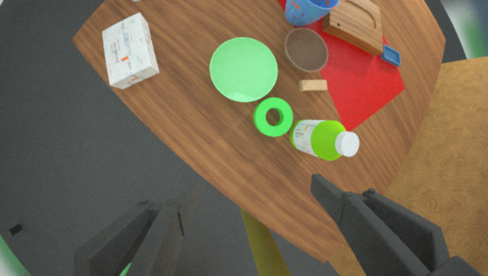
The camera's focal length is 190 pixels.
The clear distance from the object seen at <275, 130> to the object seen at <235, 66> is 0.8 centimetres.
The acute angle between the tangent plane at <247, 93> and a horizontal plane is 31 degrees.
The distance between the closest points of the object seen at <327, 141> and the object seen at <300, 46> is 8.3 centimetres.
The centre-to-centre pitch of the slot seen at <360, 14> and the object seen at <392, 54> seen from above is 13.8 centimetres.
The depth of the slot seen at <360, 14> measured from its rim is 0.4 centimetres.
